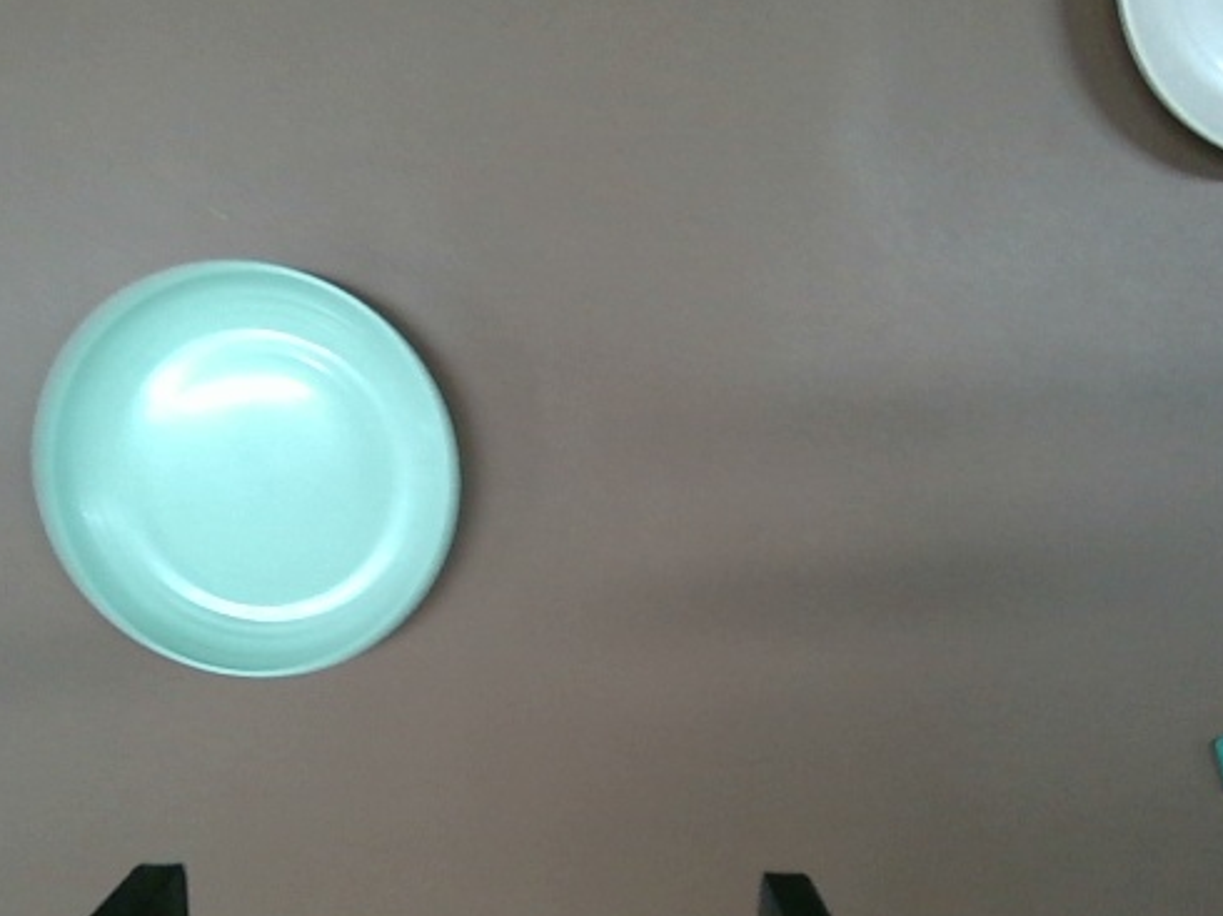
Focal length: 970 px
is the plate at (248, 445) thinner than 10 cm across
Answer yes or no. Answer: no
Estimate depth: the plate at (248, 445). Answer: About 48.2 cm.
